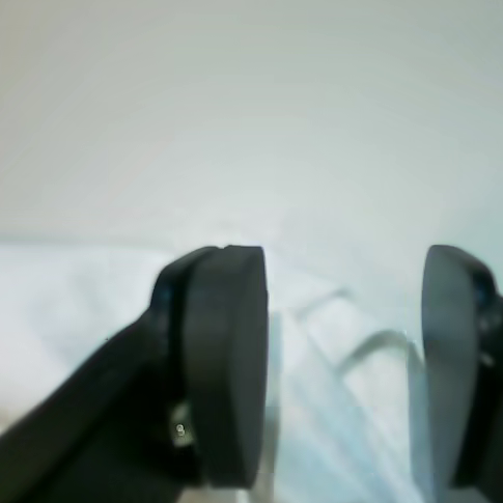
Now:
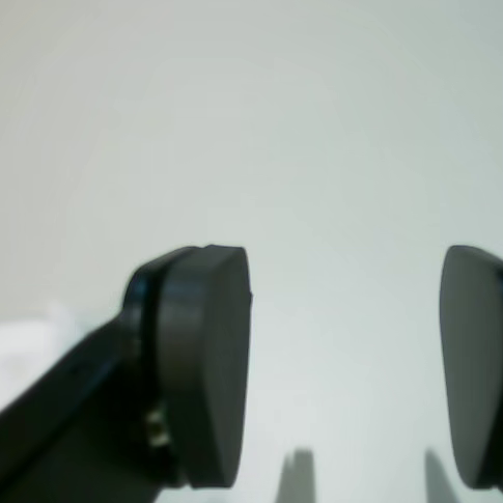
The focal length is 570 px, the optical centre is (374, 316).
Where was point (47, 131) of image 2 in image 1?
out of view
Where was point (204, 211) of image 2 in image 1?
out of view
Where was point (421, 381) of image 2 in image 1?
[395, 84]
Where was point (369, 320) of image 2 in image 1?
[335, 7]
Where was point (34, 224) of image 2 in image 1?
out of view
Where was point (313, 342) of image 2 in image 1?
[265, 29]
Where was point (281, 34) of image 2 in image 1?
out of view
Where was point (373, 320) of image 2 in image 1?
[341, 8]
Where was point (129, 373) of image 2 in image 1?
on the gripper
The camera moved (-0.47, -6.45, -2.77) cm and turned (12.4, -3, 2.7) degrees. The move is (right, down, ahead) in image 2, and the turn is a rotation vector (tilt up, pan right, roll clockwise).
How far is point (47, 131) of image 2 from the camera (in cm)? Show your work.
Same point in image 1: out of view, so can't triangulate
Depth ~ 27.5 cm
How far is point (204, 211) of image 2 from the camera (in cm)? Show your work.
Same point in image 1: out of view, so can't triangulate
Depth ~ 26.1 cm
